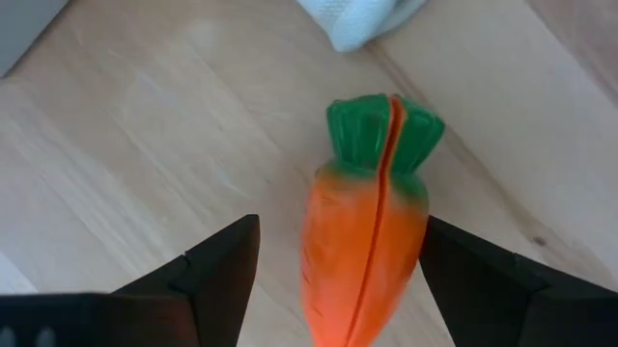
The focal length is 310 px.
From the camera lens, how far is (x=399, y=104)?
9.1 cm

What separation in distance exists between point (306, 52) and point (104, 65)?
0.086 m

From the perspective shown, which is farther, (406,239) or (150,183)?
(150,183)

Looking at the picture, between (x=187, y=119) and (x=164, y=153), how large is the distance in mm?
19

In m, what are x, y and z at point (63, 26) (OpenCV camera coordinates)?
(-0.104, -0.063, 0.130)

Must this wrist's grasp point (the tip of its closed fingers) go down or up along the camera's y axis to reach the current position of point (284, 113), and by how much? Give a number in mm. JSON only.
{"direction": "up", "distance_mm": 43}

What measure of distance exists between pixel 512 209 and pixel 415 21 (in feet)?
0.245

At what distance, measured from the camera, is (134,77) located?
12.8cm

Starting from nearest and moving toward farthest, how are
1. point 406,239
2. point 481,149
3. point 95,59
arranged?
point 406,239 < point 481,149 < point 95,59

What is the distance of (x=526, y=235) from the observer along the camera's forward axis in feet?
0.367

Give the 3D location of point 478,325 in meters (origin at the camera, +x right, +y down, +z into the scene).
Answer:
(0.040, 0.035, 0.074)

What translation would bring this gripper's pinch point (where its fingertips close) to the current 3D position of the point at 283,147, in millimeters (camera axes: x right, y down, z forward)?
(-21, -30, 13)

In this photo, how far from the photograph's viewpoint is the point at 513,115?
0.106 metres

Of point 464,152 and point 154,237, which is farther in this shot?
point 154,237

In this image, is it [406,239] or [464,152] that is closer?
[406,239]

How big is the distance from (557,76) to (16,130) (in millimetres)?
220

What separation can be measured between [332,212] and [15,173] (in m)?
0.157

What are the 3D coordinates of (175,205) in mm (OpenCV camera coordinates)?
(-59, 13, 135)

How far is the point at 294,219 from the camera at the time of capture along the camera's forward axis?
0.414ft

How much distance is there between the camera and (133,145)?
5.25 inches

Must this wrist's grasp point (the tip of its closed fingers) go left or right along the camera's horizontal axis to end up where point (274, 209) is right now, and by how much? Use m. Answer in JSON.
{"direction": "left", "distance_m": 0.025}

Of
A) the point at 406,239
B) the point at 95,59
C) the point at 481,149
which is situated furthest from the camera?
the point at 95,59

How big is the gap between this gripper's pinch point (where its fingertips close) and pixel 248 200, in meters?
0.042

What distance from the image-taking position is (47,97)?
137 mm

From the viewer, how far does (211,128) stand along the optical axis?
0.126 m

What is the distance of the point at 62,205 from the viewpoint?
14.5 cm

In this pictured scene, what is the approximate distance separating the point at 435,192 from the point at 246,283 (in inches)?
2.89
